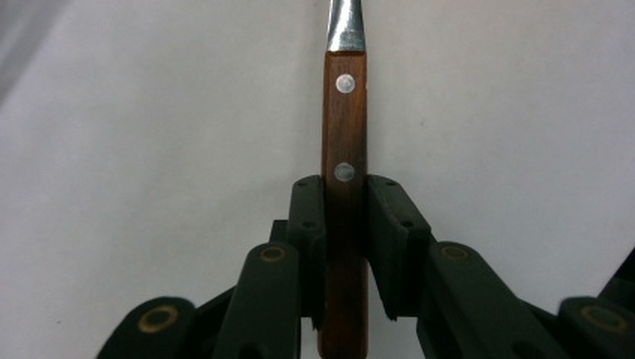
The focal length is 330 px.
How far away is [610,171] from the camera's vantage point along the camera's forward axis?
116mm

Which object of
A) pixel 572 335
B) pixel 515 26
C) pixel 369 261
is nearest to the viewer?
pixel 572 335

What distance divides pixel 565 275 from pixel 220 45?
150 mm

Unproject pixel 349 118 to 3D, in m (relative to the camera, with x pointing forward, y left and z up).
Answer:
(0.086, -0.009, 0.016)

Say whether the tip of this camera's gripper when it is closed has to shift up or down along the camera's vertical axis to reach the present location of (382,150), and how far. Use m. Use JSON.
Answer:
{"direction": "up", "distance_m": 0.018}

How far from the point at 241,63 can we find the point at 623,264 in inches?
6.13

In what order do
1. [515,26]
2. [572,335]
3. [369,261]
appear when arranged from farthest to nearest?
[515,26] > [369,261] > [572,335]

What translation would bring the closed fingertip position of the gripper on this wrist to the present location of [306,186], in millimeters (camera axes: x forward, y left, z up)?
(-24, 13, 6)

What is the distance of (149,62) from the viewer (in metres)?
0.117

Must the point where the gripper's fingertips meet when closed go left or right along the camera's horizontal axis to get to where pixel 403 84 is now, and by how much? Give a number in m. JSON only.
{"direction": "right", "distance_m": 0.021}

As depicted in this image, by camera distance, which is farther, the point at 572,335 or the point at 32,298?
the point at 32,298

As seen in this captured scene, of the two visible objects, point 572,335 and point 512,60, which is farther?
point 512,60

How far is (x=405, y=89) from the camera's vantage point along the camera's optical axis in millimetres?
116

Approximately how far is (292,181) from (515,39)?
94mm

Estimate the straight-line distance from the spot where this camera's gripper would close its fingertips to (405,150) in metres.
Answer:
0.028

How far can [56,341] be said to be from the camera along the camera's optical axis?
0.119 meters

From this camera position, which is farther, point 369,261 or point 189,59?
point 189,59

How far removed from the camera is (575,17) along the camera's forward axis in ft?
0.375

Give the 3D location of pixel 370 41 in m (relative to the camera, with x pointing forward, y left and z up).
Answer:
(0.115, -0.019, 0.050)

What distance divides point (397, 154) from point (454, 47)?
0.142 ft

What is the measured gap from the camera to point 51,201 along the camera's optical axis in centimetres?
11.8

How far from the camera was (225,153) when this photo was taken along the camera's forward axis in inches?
4.61

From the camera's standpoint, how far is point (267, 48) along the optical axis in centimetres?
11.6

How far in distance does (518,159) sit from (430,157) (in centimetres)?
3.2

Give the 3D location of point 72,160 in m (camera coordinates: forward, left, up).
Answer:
(0.118, 0.089, 0.007)

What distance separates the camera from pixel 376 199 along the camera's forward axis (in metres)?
0.083

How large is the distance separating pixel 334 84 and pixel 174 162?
0.067m
